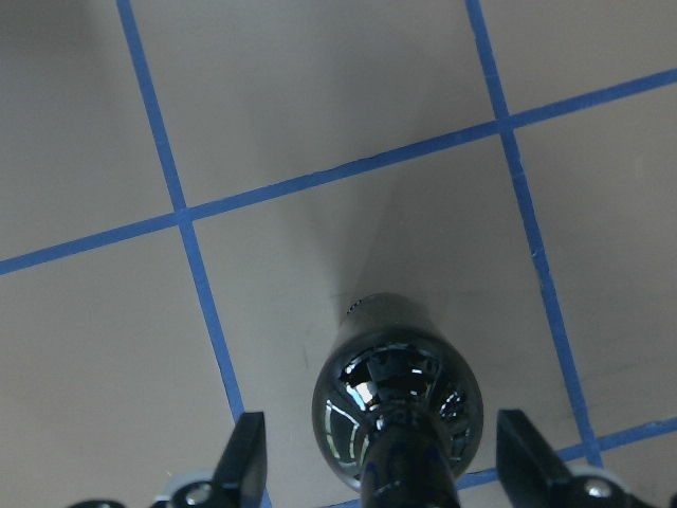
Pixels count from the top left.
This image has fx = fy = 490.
Guess how far the spot at pixel 321,50 is from the lens.
1. 0.350 meters 2. 0.685 meters
1. 0.350 meters
The spot at pixel 321,50 from the spot at pixel 657,347, distance?
1. 0.169 meters 2. 0.323 meters 3. 0.617 meters
2. 0.323 meters
distance camera the spot at pixel 408,192
1. 0.504 meters 2. 0.353 meters
2. 0.353 meters
How far is the spot at pixel 331,164 from me, looking through this camera?
1. 0.618 meters 2. 0.203 meters 3. 0.354 meters
3. 0.354 meters
Please report the distance between the lens and the spot at pixel 353,97.
1. 0.089 meters 2. 0.351 meters 3. 0.176 meters
2. 0.351 meters
Distance from camera to the spot at pixel 395,139: does it exceed 0.5 meters?
1. Yes 2. No
2. No
how far apart the spot at pixel 85,448 and the spot at pixel 331,164
1. 0.078 meters 2. 0.120 meters 3. 0.185 meters 4. 0.284 meters
4. 0.284 meters
distance camera the spot at pixel 85,448
1. 0.605 meters 2. 0.371 meters
2. 0.371 meters
